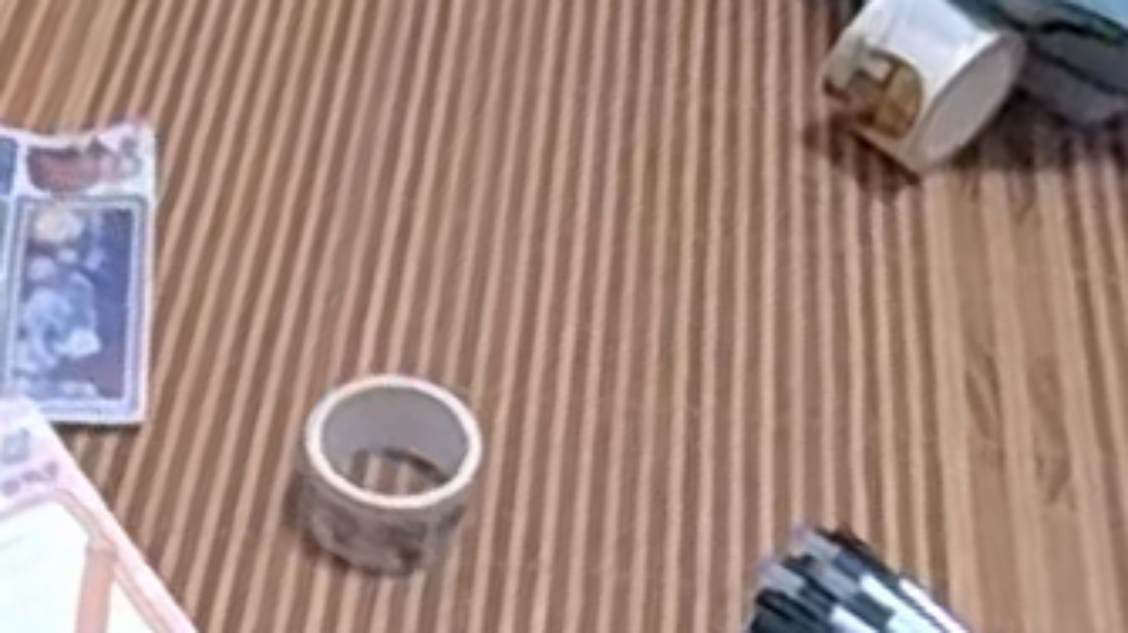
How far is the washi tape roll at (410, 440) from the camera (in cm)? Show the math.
Opposite edges: (388, 374), (388, 574)
Physical span: about 4.3 cm
Span in the image = 574 - 374 = 200 px
Focal length: about 2030 px
Distance = focal length * physical span / span in the image = 2030 * 4.3 / 200 = 43.6 cm
